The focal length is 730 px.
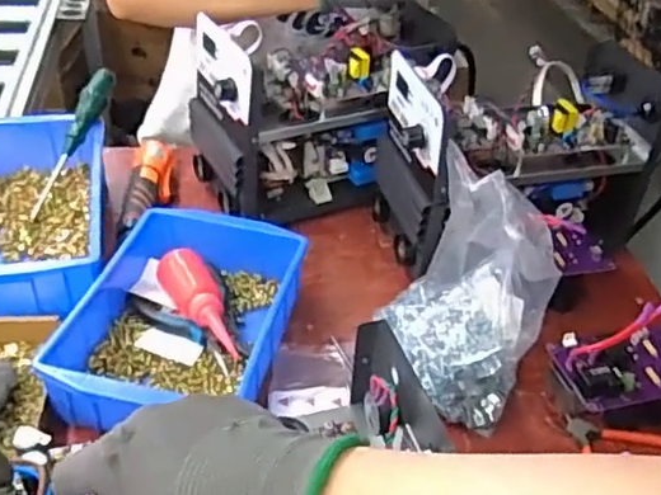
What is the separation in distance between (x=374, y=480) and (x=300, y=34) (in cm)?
85.9

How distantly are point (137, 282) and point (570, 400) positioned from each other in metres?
0.46

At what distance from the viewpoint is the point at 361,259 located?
83.5 centimetres

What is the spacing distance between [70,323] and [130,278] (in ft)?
0.35

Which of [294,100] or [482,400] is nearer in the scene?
[482,400]

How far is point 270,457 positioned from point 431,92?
509 millimetres

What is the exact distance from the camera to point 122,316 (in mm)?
729

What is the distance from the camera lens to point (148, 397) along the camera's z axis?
1.973ft

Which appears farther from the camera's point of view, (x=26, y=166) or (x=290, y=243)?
(x=26, y=166)

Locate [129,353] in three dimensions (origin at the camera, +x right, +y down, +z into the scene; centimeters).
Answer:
(-19.1, 10.1, 69.9)

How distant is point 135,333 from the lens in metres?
0.71

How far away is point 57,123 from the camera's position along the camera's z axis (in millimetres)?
914

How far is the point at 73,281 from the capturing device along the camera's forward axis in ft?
2.33

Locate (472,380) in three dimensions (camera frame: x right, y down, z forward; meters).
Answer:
(0.129, 0.121, 0.656)

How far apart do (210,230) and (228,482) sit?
0.51m

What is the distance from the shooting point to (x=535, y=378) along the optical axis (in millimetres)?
717

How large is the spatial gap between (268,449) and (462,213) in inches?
17.38

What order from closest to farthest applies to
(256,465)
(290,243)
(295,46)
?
(256,465), (290,243), (295,46)

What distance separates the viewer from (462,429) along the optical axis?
2.181 feet

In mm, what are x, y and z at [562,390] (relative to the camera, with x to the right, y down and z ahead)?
(223, 137, 688)

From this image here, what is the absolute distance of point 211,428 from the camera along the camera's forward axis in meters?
0.32

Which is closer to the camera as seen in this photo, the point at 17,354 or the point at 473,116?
the point at 17,354

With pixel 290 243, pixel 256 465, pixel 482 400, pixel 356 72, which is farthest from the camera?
pixel 356 72
